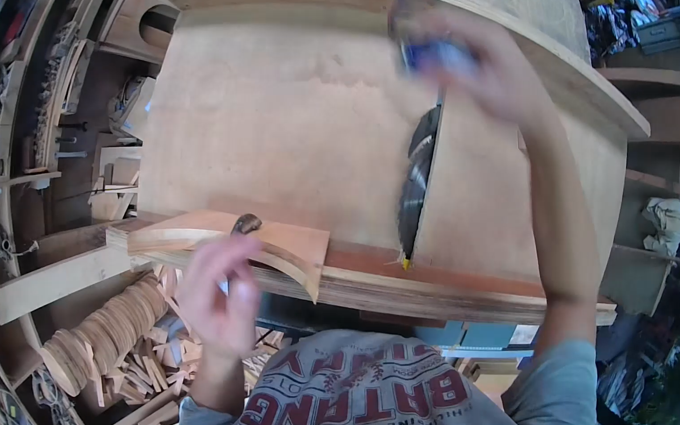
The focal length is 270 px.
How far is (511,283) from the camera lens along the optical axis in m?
0.458

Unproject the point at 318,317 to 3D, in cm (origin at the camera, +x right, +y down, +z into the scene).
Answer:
(-4.5, 21.5, 53.4)

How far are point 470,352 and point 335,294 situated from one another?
44.4 cm

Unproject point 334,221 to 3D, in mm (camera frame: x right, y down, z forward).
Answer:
(-10, 17, 492)

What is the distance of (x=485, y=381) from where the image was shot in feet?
2.637

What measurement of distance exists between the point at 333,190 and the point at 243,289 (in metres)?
0.315

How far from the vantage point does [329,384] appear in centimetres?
32.3

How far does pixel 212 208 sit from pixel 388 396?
443mm

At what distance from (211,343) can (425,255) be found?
0.407 meters

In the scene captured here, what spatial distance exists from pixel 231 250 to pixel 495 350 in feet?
2.334

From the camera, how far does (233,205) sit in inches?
19.41

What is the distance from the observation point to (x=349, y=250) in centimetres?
47.8

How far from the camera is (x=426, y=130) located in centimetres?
46.6

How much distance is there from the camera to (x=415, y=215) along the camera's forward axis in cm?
50.0

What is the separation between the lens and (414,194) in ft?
1.578

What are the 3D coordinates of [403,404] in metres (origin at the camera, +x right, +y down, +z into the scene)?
(0.072, 0.212, 0.244)

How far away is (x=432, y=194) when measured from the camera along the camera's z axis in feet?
1.592
